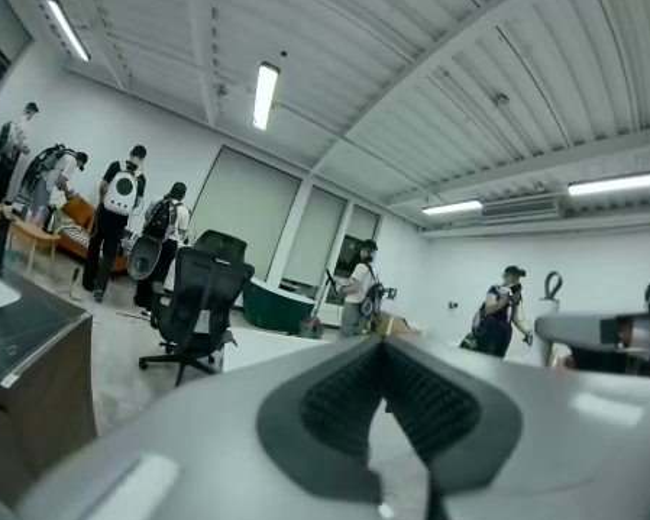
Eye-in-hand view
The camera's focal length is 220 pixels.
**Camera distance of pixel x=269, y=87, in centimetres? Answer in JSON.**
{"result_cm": 170.8}

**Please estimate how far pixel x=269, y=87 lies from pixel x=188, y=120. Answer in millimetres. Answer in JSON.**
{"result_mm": 2527}

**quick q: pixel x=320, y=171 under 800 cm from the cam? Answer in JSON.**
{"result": true}

